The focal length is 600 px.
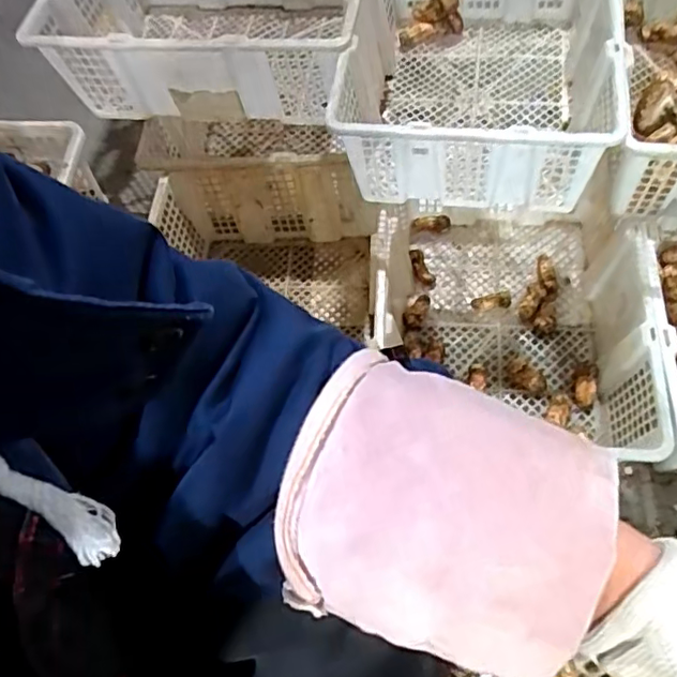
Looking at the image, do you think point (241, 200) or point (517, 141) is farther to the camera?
point (241, 200)

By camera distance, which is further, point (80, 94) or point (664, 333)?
point (80, 94)

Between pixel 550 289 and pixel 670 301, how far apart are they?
17.5 centimetres

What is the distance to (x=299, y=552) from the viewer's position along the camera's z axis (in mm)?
262

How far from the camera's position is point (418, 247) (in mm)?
1018

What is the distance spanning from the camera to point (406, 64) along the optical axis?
0.993 m

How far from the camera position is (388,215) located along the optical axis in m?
0.849

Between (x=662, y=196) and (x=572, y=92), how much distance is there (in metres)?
0.258

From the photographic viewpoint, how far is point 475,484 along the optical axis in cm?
24.5

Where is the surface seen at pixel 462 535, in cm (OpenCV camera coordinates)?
(5.0, 7.8, 24.1)

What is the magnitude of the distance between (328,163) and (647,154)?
17.71 inches

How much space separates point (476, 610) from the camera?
242 mm

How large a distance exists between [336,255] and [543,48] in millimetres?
481

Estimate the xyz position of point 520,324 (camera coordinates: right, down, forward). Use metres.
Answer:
(0.291, -0.024, 0.943)

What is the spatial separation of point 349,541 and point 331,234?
83.5cm

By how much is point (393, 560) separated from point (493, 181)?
2.064ft

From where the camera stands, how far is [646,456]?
26.97 inches

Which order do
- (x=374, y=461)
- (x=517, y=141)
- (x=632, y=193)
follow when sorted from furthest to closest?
(x=632, y=193) > (x=517, y=141) > (x=374, y=461)

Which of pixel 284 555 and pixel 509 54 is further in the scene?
pixel 509 54

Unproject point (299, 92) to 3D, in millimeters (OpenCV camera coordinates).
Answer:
(-60, -380, 910)

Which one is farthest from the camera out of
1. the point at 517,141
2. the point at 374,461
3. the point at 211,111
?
the point at 211,111

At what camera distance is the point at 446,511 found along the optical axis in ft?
0.803

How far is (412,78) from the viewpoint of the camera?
98.1 cm
